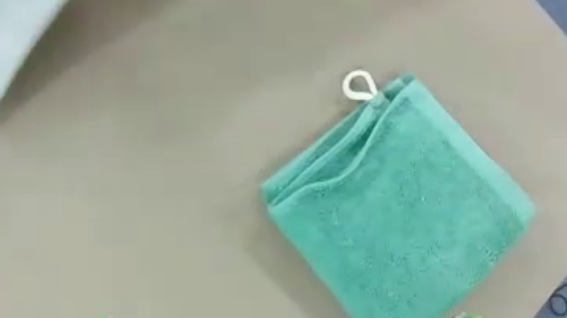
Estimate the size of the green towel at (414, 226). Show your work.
Real size ≈ 17.6 cm
Edge pixels: (335, 126), (468, 293)
Size in pixels = √((468 − 335)² + (293 − 126)²) = 213 px
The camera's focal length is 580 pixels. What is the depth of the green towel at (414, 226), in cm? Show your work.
Distance from the camera = focal length × real size / size in pixels = 580 × 17.6 / 213 = 47.9 cm
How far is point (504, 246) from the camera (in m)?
0.454
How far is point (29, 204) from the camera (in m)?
0.445
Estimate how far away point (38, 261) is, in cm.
44.1
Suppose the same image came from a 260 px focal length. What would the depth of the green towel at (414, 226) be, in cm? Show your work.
Distance from the camera = focal length × real size / size in pixels = 260 × 17.6 / 213 = 21.5 cm
